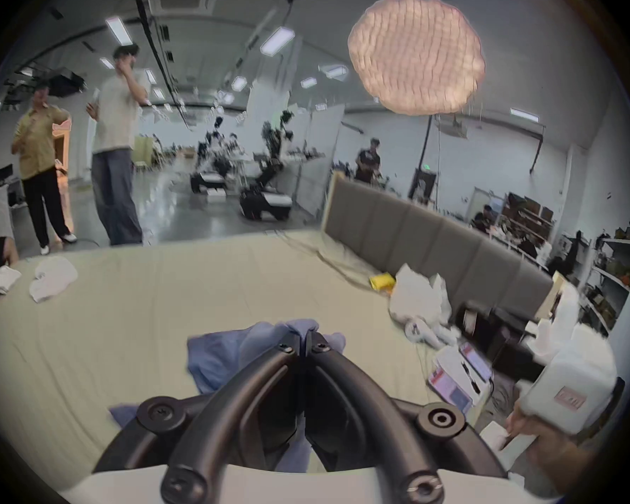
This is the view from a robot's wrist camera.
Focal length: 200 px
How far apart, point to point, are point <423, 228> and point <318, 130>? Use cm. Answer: Roughly 274.2 cm
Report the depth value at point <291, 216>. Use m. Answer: Roughly 2.971 m
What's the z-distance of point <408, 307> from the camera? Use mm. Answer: Roughly 585 mm
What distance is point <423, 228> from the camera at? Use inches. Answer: Roughly 27.4 in
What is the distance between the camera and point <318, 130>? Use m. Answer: Roughly 2.741 m
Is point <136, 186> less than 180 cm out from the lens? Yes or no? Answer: No
